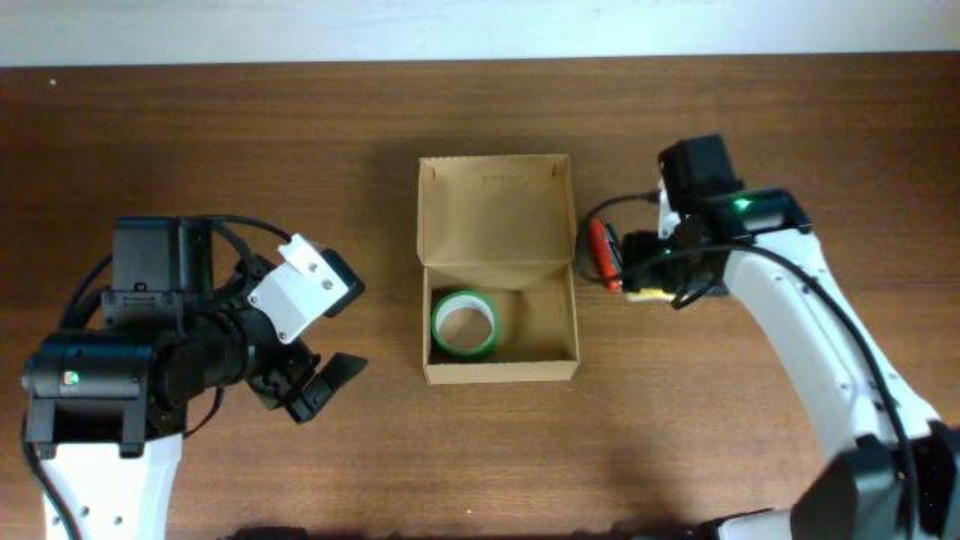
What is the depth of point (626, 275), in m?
0.75
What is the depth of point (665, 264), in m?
0.70
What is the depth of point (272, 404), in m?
0.55
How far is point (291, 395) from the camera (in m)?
0.56
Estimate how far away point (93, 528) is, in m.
0.38
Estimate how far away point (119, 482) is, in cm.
37.8
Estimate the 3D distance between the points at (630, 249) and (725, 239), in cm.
20.6
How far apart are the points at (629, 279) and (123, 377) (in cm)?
52.2
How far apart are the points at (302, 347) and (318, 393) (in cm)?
4.6
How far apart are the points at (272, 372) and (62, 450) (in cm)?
18.5
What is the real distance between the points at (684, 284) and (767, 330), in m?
0.18
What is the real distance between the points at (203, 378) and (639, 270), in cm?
45.6
